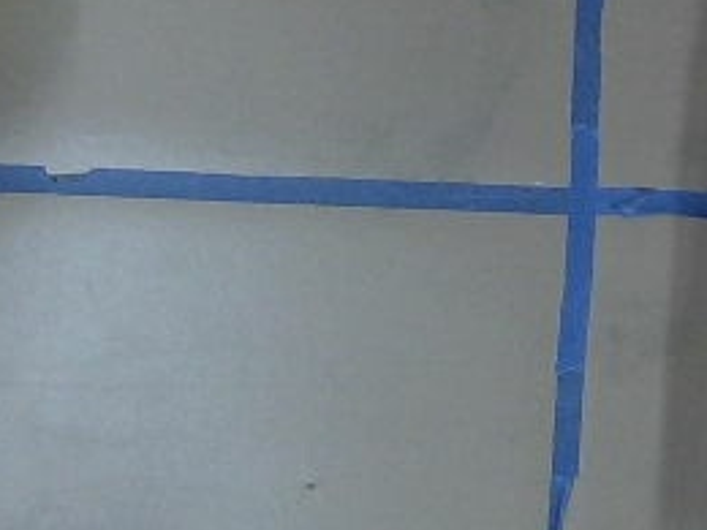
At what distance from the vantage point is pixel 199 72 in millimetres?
448

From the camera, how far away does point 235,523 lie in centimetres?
47.5

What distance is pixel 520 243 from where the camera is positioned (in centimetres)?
44.5

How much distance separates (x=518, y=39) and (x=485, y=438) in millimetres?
144

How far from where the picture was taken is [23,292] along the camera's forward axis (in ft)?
1.539

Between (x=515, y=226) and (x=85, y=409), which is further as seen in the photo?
(x=85, y=409)

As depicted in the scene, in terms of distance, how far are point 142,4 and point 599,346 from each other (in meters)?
0.201

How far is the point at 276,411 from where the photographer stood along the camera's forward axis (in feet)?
1.528

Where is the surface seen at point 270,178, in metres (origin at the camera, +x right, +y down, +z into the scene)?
(-0.029, -0.031, 0.451)

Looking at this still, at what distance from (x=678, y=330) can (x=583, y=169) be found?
2.65 inches

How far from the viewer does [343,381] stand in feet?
1.512

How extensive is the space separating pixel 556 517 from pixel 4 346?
21.0cm

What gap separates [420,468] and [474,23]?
162mm

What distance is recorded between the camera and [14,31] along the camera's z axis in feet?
1.488

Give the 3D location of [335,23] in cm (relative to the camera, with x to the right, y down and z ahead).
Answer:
(-0.6, -8.4, 43.9)

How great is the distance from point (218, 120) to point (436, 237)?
0.087 meters

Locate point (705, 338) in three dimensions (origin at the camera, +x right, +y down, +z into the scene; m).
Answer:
(0.126, 0.026, 0.443)

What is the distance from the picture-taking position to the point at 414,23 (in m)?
0.436

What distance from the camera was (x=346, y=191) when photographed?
0.449 metres
